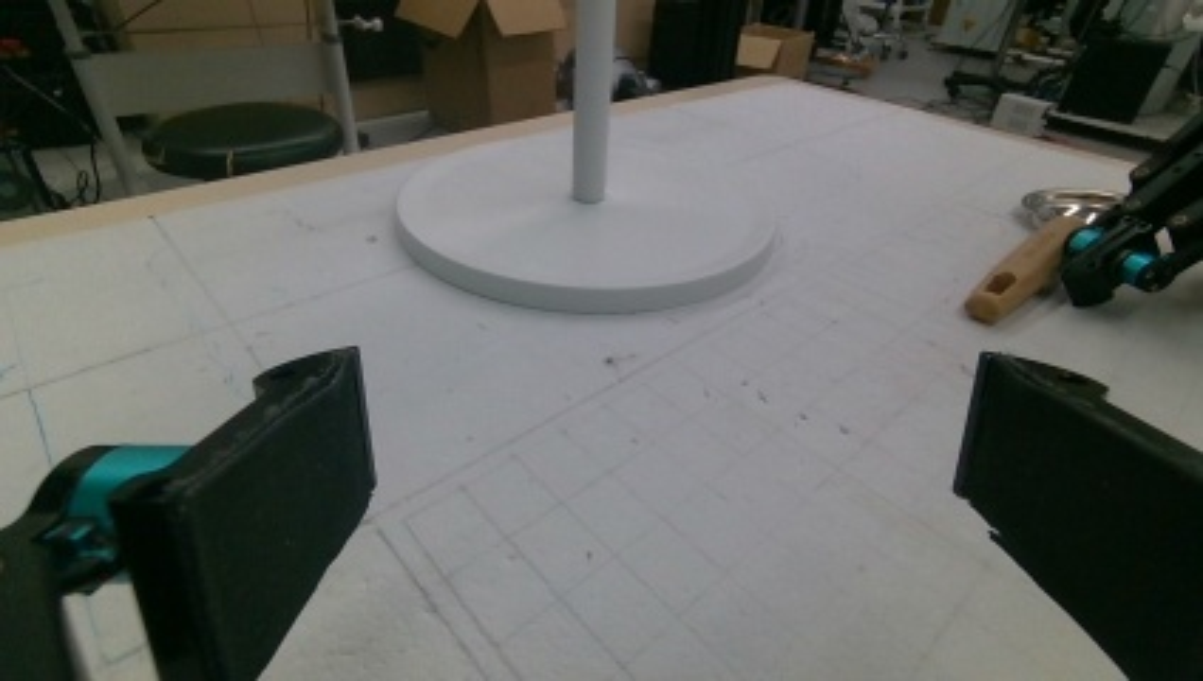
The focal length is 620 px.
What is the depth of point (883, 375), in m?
0.250
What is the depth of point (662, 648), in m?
0.150
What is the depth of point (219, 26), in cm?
181.8
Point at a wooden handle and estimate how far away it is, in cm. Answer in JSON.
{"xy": [1019, 276], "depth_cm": 29.5}
